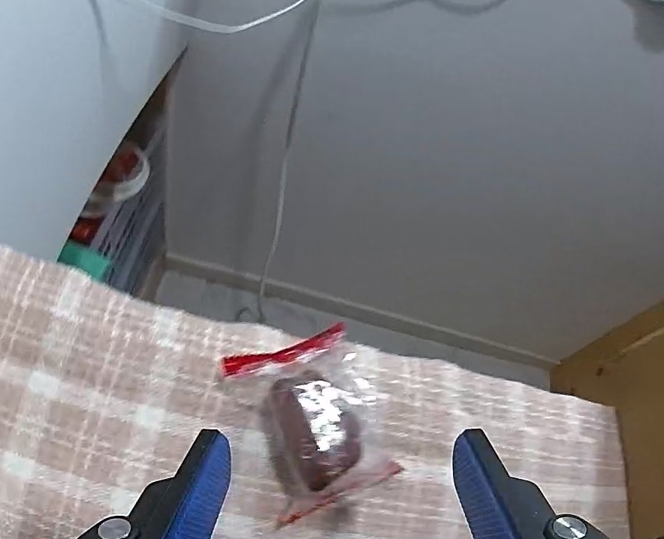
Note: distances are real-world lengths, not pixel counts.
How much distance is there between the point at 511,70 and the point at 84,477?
0.554m

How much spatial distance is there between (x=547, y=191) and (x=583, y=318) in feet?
1.355

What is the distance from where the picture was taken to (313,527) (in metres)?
0.174

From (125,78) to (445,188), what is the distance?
0.462 meters

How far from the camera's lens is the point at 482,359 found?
3.478ft

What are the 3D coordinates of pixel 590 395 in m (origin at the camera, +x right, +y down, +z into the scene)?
(0.606, 0.282, 0.935)

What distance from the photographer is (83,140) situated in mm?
319

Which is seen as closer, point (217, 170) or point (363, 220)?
point (217, 170)

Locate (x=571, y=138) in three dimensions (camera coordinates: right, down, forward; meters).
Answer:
(0.314, -0.182, 0.540)

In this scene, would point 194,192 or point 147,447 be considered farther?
point 194,192

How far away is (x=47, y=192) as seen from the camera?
11.18 inches

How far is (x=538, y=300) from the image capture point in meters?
0.865

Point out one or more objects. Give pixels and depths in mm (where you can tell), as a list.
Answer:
- clear red-edged cake packet (314,432)
- checked beige cloth (51,421): 162 mm

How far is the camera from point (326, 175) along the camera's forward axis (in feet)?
2.210

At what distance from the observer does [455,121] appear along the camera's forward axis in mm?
560

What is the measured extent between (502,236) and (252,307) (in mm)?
529

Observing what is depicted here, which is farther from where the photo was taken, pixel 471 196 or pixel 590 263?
pixel 590 263

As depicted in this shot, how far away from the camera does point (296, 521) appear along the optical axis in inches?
6.82
